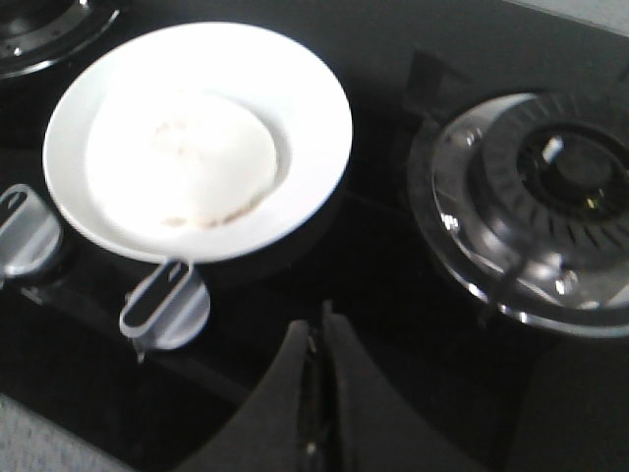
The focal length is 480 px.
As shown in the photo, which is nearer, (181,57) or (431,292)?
(431,292)

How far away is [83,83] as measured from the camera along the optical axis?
0.314 metres

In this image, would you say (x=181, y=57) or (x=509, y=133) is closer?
(x=509, y=133)

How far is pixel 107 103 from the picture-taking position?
318 mm

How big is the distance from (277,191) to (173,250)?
0.229ft

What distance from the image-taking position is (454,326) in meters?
0.261

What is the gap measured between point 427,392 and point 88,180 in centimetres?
22.7

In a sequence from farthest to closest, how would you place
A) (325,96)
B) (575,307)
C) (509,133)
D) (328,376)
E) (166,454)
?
(325,96)
(509,133)
(575,307)
(166,454)
(328,376)

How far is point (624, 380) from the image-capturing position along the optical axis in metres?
0.247

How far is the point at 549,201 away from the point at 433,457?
0.788 feet

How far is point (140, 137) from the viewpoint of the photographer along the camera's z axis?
286mm

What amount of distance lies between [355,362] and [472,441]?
0.581 ft

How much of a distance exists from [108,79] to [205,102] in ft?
0.240

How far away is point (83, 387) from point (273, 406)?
8.24 inches

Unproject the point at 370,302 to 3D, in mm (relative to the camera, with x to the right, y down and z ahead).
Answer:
(32, 43, 267)

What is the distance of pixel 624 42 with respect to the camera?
371 mm

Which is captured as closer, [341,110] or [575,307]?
[575,307]

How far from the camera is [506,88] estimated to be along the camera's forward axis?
344mm

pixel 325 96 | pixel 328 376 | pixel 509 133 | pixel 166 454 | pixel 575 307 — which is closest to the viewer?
pixel 328 376

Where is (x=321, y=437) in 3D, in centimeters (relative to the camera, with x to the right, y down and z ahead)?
(0.2, 4.4, 10.1)

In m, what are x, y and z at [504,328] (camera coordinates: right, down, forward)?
(0.103, 0.056, 0.260)

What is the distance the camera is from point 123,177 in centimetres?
27.9

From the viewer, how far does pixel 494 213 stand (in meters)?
0.267
